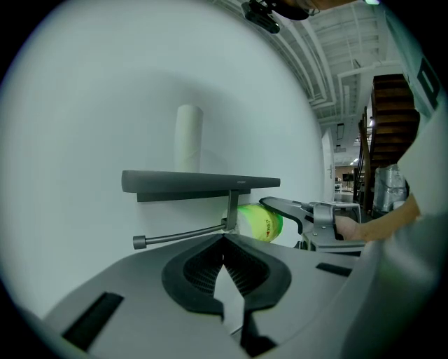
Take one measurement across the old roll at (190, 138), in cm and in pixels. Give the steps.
True size: about 3.7 cm
Endpoints: (174, 137), (201, 139)
Apparent size = sqrt((201 - 174)^2 + (139 - 137)^2) = 27 px
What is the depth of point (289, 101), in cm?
57.5
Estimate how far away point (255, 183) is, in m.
0.171
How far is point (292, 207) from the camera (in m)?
0.161
